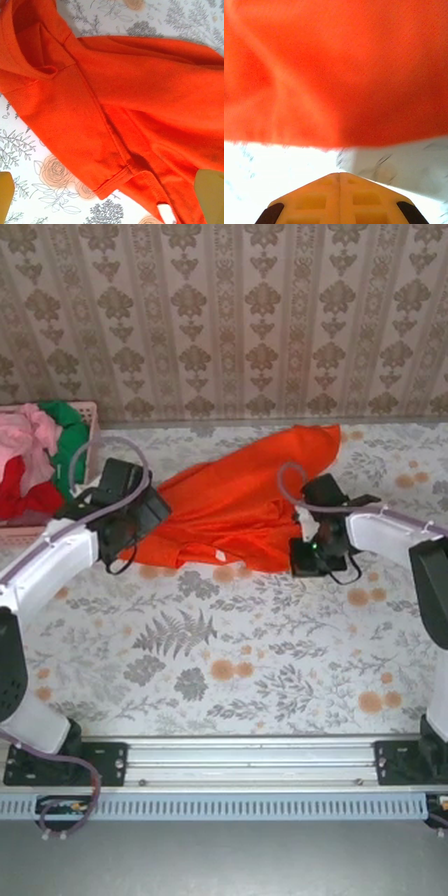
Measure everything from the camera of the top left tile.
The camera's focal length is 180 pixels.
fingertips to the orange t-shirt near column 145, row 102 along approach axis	5.2 in
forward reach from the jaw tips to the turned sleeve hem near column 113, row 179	3.4 in
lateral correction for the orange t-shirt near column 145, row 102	right
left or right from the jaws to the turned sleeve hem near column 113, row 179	right
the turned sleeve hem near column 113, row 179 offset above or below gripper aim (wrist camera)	3.6 in down
